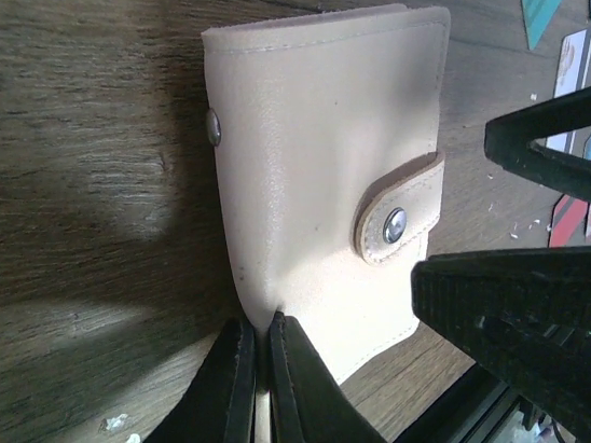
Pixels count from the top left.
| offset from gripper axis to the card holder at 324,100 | 1.2 centimetres to the right, 5.3 centimetres up |
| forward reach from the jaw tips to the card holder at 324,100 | 0.8 centimetres |
